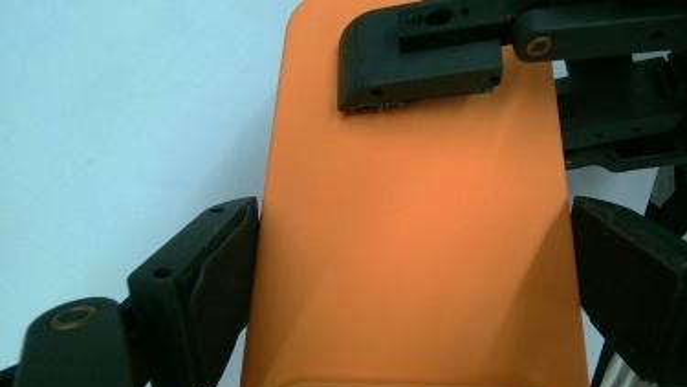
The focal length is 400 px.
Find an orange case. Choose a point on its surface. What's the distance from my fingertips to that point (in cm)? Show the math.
Where the fingertips would meet: at (423, 227), depth ≈ 11.2 cm
Orange case: at (416, 325), depth ≈ 8.4 cm
Ahead = object depth - fingertip depth = 8.4 - 11.2 = -2.8 cm
Right of the fingertips ≈ -0.4 cm
Down from the fingertips ≈ 2.0 cm
Distance = √(ahead² + right² + down²) = √((-2.8)² + (-0.4)² + 2.0²) = 3.5 cm
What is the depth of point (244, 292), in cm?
8.5
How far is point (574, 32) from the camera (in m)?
0.083
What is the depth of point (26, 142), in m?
0.187
